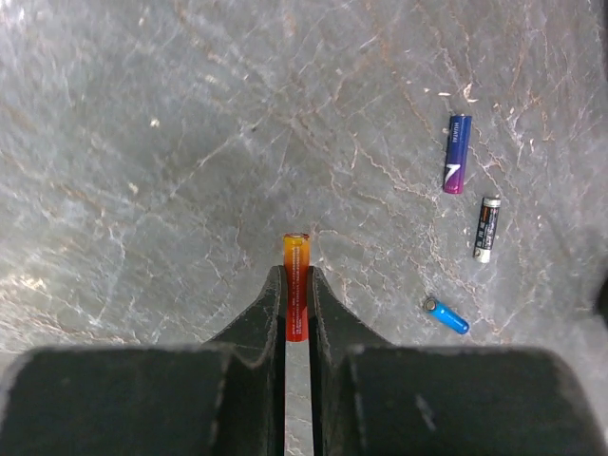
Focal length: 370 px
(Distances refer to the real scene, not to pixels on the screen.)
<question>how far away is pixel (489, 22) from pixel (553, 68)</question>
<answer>6.8 cm</answer>
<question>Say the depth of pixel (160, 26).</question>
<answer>13.1 cm</answer>
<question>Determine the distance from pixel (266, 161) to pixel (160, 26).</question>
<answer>6.4 cm</answer>
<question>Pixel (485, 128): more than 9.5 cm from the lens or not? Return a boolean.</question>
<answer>True</answer>
